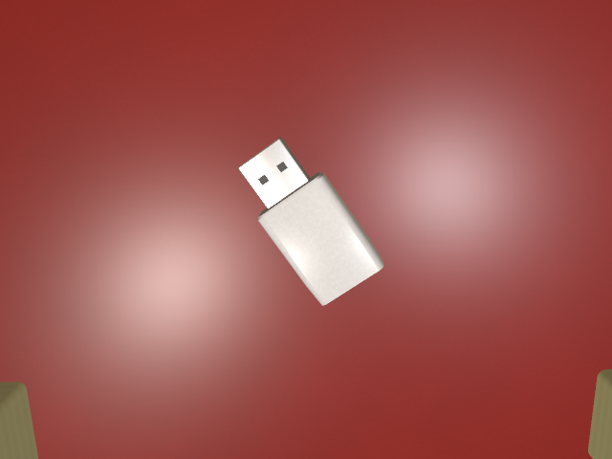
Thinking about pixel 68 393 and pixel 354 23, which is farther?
pixel 68 393

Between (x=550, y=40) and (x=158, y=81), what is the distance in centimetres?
9.0

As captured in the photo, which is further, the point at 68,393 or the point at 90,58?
the point at 68,393

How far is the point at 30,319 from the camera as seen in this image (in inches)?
5.52

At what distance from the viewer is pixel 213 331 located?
0.139 m

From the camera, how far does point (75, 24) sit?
12.2 centimetres

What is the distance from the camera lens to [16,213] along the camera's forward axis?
0.438ft

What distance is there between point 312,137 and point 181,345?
0.212 ft

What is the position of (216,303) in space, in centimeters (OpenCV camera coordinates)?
(-2.3, 1.9, 13.7)

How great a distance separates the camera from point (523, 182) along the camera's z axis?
126mm

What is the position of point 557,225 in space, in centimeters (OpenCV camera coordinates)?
(6.1, -0.1, 12.8)

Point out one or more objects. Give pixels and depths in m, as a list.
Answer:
- USB stick (310, 224): 0.122 m

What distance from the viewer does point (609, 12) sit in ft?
0.382

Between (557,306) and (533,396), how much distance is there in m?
0.026

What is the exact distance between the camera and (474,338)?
0.447 ft

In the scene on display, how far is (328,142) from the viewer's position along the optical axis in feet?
0.413

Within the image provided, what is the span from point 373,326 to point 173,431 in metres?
0.063
